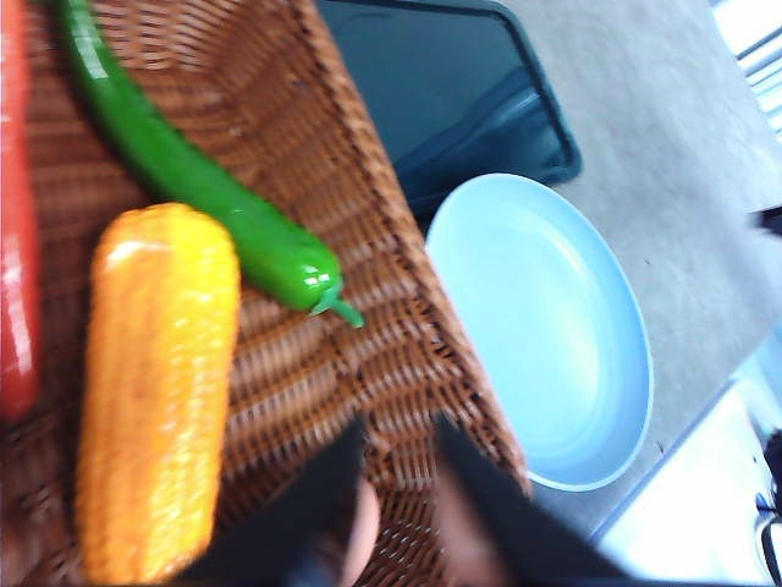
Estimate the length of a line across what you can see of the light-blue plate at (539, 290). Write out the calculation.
Real span ≈ 20.4 cm
Edge pixels: (485, 174), (622, 472)
Span in pixels = sqrt((622 - 485)^2 + (472 - 174)^2) = 328 px
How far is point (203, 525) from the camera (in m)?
0.18
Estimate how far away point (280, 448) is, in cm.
24.0
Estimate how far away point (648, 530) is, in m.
0.37
